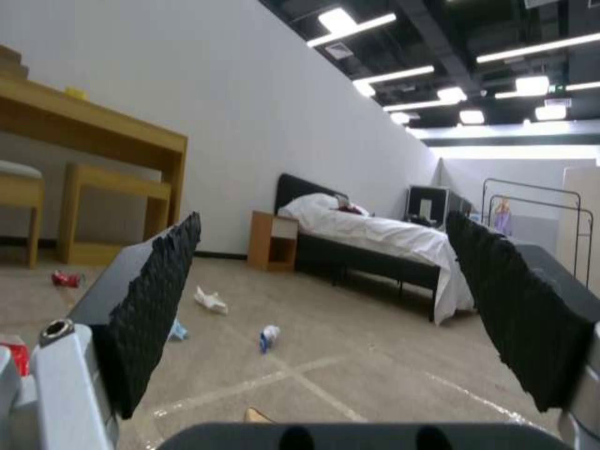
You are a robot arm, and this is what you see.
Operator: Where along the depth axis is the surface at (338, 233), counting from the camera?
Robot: It's roughly 297.8 centimetres from the lens.
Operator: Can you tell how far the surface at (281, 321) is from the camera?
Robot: The camera is 166.0 centimetres from the surface at (281, 321).
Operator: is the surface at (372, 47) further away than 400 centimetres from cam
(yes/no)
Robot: yes
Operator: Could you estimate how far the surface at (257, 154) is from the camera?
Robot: Estimated at 342.1 centimetres.
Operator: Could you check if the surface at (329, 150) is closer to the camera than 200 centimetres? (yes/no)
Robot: no
